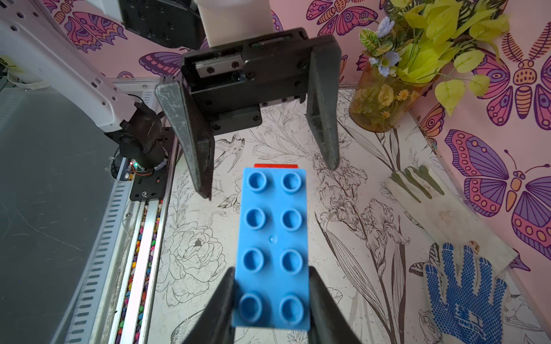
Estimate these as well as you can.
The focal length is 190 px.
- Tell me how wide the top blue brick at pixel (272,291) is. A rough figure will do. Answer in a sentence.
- The physical width of the top blue brick at pixel (272,291) comes out to 3cm.
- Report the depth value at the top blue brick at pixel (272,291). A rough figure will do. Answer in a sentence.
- The camera sees the top blue brick at pixel (272,291) at a depth of 8cm.
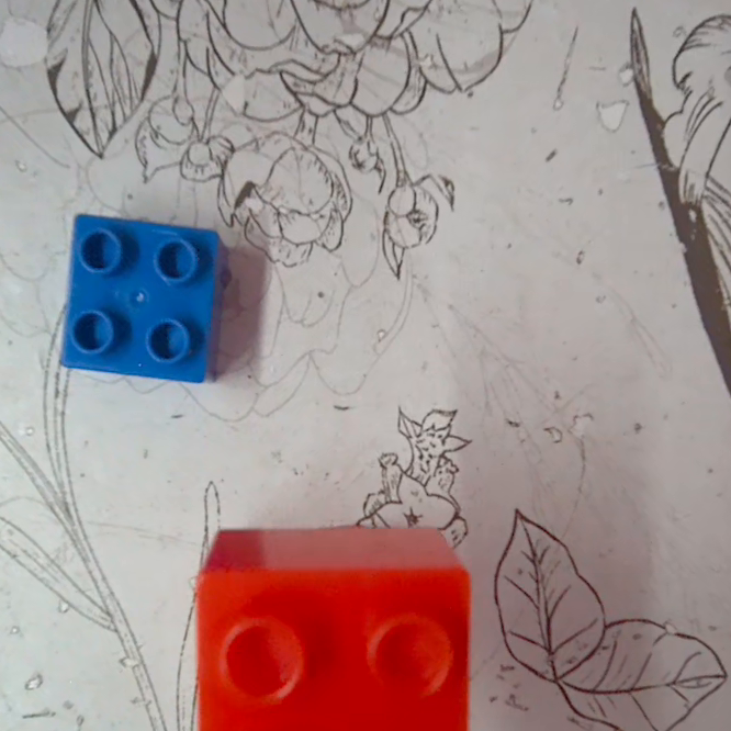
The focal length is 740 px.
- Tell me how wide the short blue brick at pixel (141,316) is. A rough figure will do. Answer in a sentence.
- The physical width of the short blue brick at pixel (141,316) comes out to 3cm.
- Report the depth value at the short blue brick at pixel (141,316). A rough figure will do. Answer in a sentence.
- The camera sees the short blue brick at pixel (141,316) at a depth of 16cm.
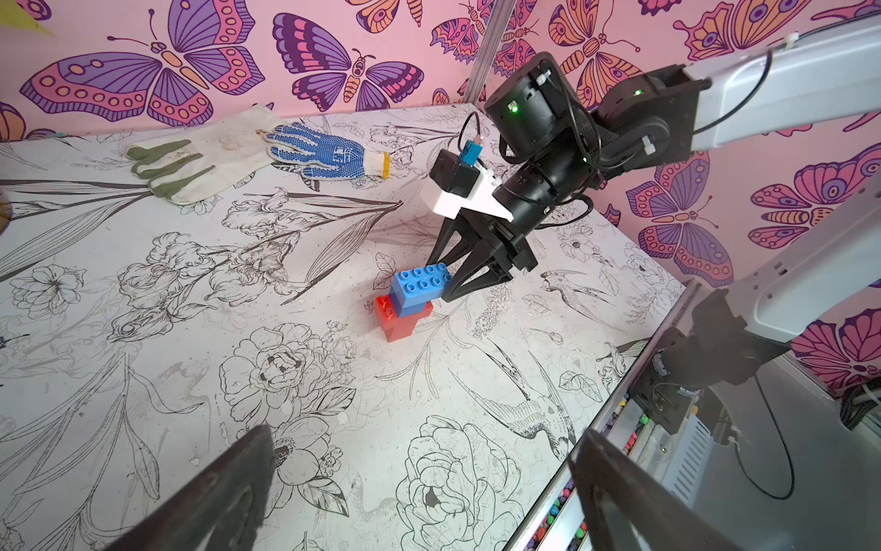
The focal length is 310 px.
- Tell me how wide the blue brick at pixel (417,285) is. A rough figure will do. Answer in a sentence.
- The physical width of the blue brick at pixel (417,285) comes out to 4cm.
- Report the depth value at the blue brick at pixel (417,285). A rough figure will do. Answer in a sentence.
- The camera sees the blue brick at pixel (417,285) at a depth of 33cm.
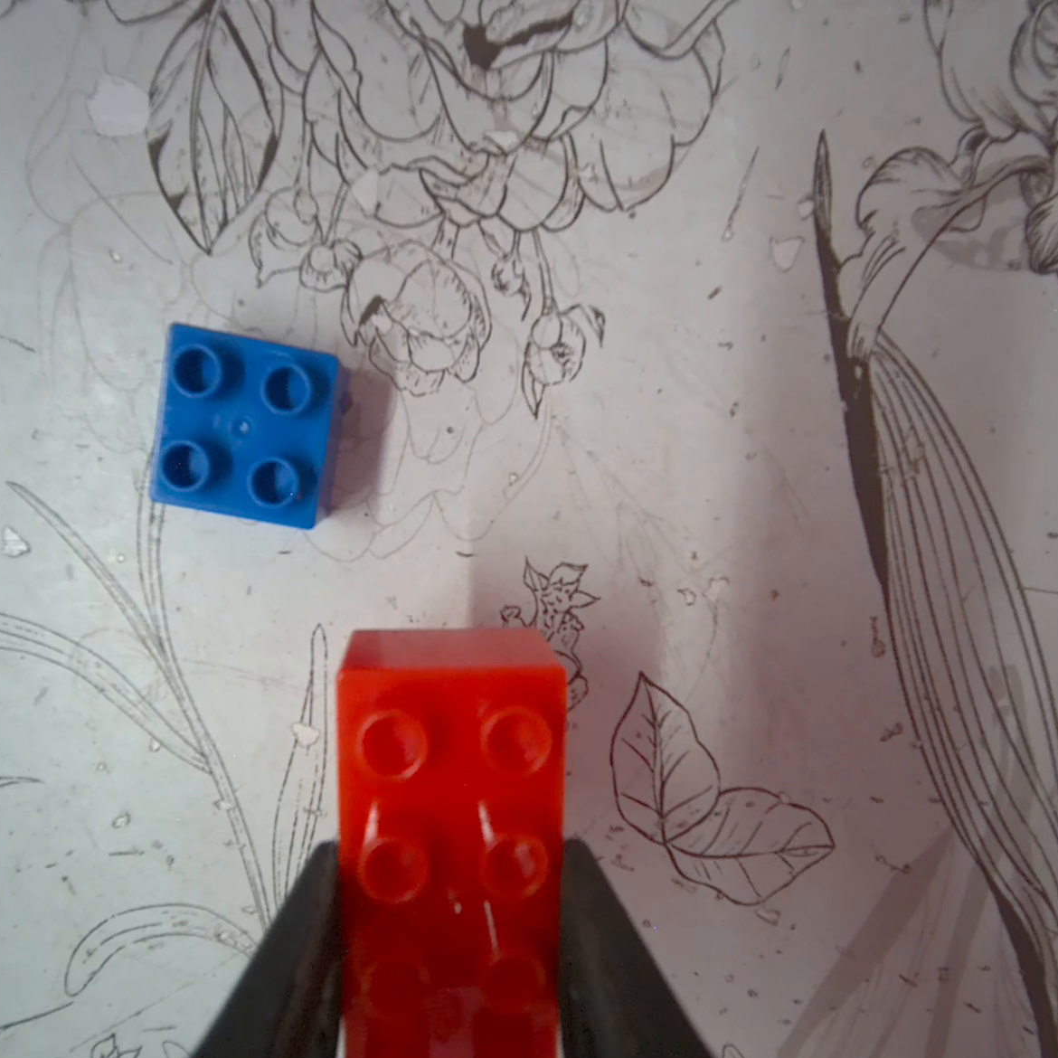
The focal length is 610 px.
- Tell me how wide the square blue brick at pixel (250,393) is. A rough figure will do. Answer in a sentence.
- The physical width of the square blue brick at pixel (250,393) comes out to 3cm.
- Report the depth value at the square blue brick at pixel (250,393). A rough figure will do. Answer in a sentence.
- The camera sees the square blue brick at pixel (250,393) at a depth of 11cm.
